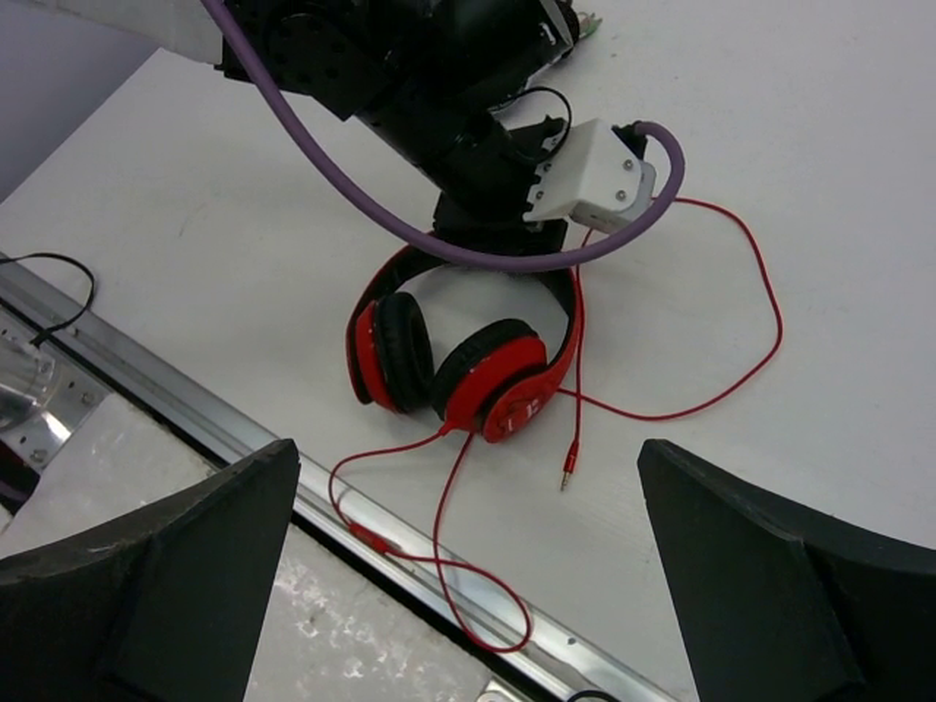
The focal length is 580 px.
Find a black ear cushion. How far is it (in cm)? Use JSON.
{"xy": [401, 335], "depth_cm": 39.3}
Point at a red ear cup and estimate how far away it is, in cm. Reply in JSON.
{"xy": [505, 351], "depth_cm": 36.7}
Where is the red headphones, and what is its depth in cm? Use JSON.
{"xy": [495, 380], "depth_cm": 36.7}
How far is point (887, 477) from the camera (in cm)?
36.9
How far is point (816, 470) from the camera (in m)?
0.379
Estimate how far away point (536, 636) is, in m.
0.371
